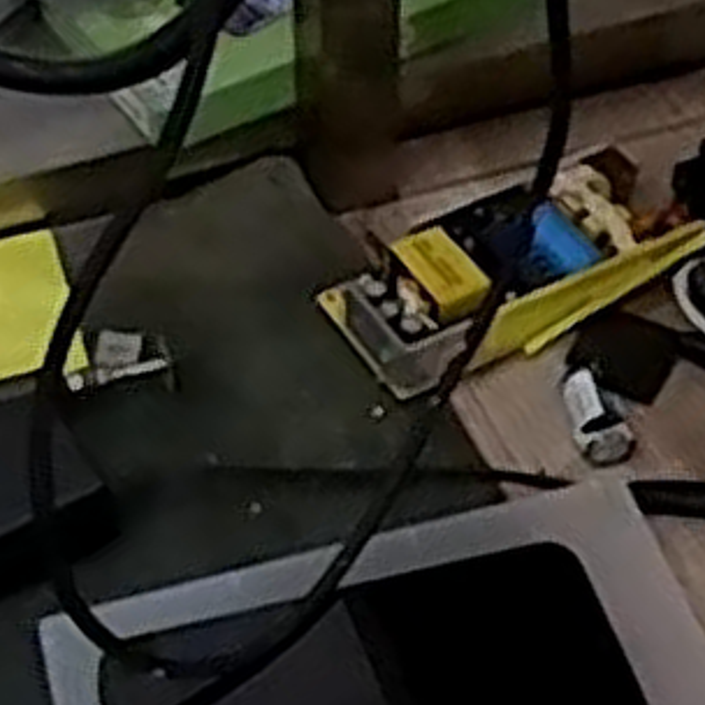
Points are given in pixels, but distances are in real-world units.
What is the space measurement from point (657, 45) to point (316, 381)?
21.2 cm

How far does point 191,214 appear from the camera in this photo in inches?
24.16

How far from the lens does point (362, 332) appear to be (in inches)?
22.17

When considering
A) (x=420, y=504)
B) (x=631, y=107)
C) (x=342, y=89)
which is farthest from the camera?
(x=631, y=107)

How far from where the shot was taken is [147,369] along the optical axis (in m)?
0.552

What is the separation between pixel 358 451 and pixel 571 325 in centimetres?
9.1

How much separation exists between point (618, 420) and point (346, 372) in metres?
0.095

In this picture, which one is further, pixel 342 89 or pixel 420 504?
pixel 342 89

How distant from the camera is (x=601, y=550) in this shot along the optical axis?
0.483m

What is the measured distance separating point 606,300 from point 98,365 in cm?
17.9

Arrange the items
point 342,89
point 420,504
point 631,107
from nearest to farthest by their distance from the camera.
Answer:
point 420,504 → point 342,89 → point 631,107

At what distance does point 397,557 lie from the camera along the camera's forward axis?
0.480m

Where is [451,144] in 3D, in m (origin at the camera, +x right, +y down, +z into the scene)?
(0.039, -0.083, 0.645)

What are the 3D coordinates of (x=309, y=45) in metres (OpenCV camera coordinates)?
(-0.016, -0.114, 0.599)

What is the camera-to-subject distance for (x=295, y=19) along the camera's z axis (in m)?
0.600

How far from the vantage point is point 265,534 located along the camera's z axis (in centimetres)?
51.7

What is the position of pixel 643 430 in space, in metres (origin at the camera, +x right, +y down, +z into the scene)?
(0.097, 0.026, 0.542)

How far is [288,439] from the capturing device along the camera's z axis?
1.797ft

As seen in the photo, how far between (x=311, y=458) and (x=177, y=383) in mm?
54

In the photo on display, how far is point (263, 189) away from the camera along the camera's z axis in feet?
2.013

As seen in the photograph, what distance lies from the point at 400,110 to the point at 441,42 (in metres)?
0.036
